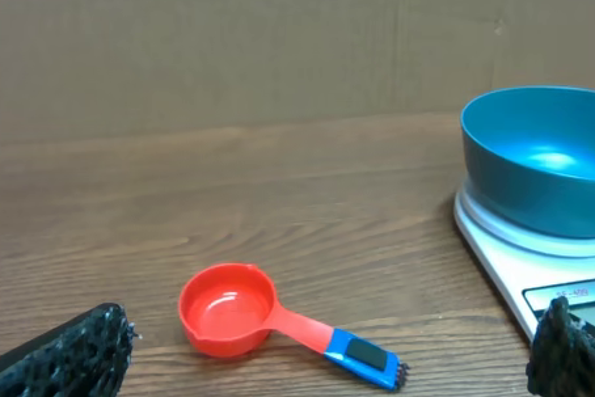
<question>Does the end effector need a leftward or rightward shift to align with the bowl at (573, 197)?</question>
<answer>right</answer>
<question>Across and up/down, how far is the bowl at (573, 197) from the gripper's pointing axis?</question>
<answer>0.153 meters to the right; 0.060 meters down</answer>
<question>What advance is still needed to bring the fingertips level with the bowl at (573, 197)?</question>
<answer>around 0.172 meters</answer>
